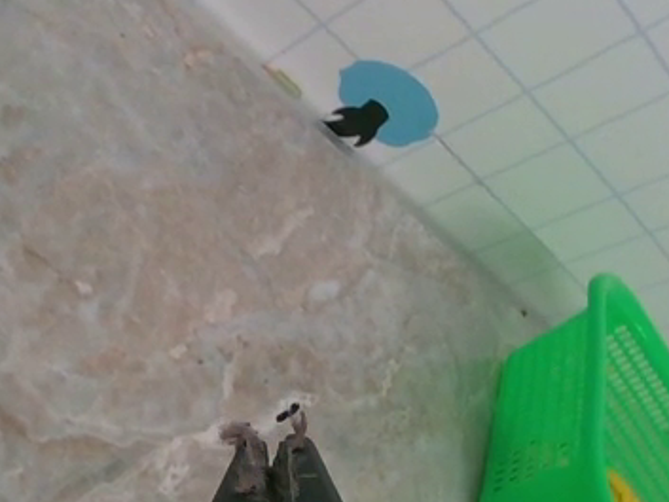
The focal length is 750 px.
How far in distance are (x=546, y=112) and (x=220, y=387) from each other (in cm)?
33.5

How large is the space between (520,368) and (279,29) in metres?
0.298

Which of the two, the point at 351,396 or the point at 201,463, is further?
the point at 351,396

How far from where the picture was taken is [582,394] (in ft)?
1.507

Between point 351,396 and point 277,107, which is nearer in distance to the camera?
point 351,396

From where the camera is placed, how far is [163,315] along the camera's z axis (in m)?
0.332

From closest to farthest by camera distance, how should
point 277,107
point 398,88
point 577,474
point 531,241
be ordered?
point 577,474 < point 277,107 < point 398,88 < point 531,241

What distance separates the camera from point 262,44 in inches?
19.95

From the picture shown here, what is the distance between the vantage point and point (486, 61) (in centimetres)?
51.7

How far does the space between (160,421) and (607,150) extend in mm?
415

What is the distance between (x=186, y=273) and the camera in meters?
0.354

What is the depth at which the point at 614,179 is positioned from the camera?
60.3 cm

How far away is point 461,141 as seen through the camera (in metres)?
0.575

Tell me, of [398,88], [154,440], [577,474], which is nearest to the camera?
[154,440]

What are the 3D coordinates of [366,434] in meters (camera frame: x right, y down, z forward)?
(0.017, 0.102, 0.422)

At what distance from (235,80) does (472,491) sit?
30.0 cm

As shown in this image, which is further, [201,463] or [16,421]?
[201,463]

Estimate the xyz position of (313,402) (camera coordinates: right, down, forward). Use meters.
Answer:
(-0.012, 0.079, 0.394)

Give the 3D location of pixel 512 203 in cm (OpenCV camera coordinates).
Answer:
(14.6, -4.0, 62.9)

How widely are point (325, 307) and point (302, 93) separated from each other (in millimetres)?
181

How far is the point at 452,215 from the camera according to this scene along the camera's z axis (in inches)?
25.32

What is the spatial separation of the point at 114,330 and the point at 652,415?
0.484 metres

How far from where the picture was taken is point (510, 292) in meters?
0.669
